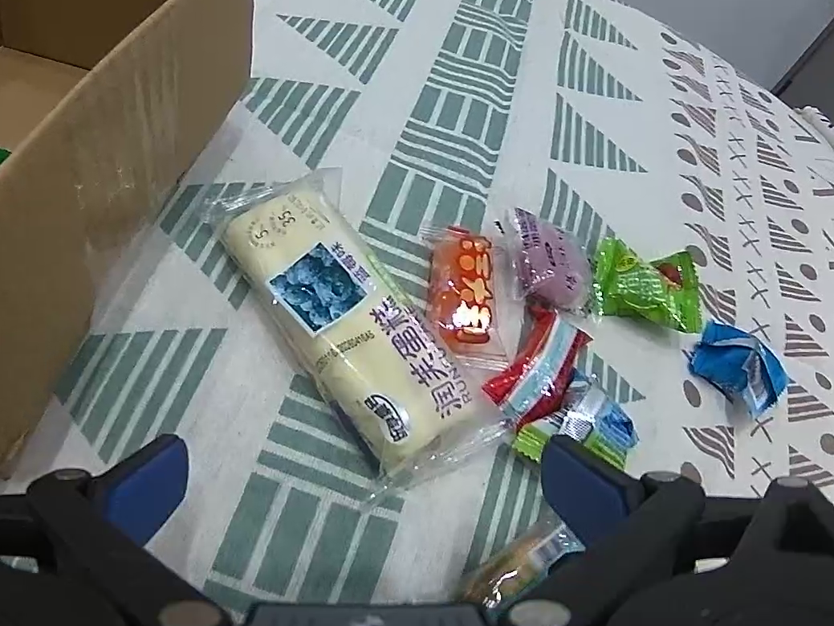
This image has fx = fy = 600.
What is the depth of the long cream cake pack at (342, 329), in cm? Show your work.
Physical size ≈ 4.3 cm
Endpoints: (300, 362), (398, 288)
Size in the image = sqrt((398 - 300)^2 + (362 - 288)^2) = 123 px
Depth = focal length * physical size / size in the image = 600 * 4.3 / 123 = 21.0 cm
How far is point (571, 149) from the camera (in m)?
0.335
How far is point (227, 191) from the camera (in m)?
0.253
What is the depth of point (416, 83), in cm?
33.1
